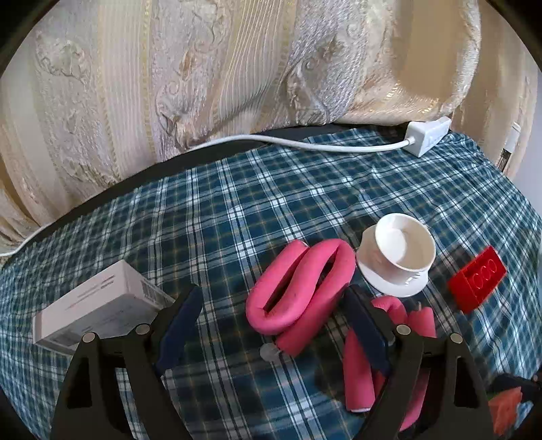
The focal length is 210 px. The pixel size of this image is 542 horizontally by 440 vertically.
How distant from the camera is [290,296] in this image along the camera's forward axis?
10.6cm

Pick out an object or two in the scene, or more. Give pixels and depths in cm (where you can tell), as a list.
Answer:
- white carton (98, 305)
- looped pink foam curler (298, 291): 10.7 cm

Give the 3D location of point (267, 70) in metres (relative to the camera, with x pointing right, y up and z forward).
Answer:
(-0.005, 0.166, 0.171)

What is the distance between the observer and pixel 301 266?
12.0cm

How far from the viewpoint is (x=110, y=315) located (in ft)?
0.23

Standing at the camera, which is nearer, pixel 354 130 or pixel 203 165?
pixel 203 165

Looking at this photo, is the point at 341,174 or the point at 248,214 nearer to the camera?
the point at 248,214

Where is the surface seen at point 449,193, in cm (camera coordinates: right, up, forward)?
(20.8, 4.3, 17.7)

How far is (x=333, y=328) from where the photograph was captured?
0.366 ft

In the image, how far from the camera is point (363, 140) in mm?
252

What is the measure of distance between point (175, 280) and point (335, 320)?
0.11 m

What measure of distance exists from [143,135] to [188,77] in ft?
0.29

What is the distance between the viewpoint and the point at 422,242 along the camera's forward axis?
12.1 centimetres

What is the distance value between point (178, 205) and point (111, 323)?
14.1 cm

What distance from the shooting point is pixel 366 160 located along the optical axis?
0.711ft

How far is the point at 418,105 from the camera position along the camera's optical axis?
19.8 cm

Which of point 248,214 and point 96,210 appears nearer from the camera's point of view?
point 248,214

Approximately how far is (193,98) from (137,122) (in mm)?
76
